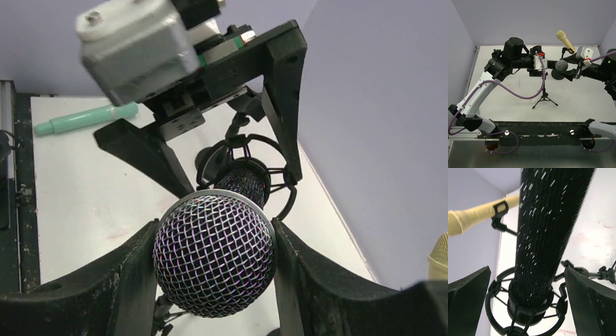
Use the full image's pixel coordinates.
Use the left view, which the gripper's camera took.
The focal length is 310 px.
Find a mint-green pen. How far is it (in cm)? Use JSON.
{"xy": [84, 119], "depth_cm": 71.5}
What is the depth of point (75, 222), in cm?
59.5
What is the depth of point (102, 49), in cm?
11.4
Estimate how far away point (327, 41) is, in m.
0.832
